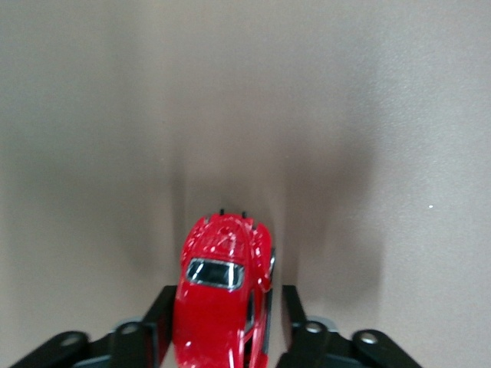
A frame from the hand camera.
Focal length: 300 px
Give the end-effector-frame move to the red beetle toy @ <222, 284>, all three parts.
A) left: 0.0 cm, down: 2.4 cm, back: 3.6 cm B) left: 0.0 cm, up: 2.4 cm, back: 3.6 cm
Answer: B)
